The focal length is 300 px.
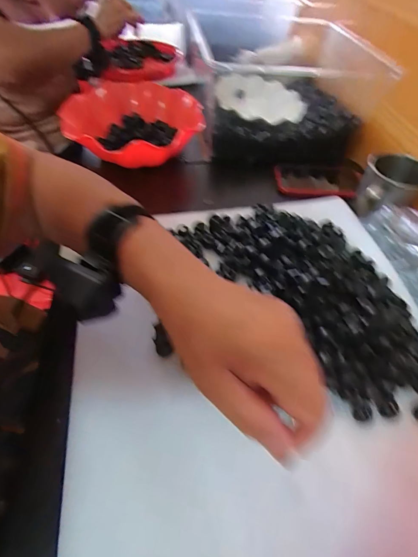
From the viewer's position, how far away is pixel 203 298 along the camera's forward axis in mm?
179

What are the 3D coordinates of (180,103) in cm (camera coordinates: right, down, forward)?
(-5.3, -32.0, 54.4)

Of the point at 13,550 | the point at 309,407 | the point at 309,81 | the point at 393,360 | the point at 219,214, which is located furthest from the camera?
the point at 309,81

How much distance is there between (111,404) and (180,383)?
0.067 m

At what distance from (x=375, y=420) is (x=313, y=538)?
108 mm

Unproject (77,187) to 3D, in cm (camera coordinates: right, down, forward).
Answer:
(-11.4, -7.9, 25.7)

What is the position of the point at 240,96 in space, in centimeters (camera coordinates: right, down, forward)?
(6.0, -34.7, 56.7)

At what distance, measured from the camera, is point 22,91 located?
2.066 feet

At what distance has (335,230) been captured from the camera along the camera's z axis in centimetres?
39.1

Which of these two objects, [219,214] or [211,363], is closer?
[211,363]

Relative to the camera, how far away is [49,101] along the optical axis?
0.656 metres

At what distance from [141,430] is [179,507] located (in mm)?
68

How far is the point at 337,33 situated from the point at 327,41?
37 millimetres

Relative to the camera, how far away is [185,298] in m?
0.184

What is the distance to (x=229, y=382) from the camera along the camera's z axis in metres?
0.166

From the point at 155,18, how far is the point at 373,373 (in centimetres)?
139.4

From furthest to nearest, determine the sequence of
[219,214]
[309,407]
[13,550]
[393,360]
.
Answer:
[219,214], [393,360], [13,550], [309,407]

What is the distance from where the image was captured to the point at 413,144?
1.469 ft

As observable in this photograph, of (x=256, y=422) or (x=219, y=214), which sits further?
(x=219, y=214)

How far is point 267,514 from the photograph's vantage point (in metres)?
0.237

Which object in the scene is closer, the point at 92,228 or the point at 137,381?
the point at 92,228

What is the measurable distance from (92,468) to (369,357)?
0.267 m

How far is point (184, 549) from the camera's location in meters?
0.228
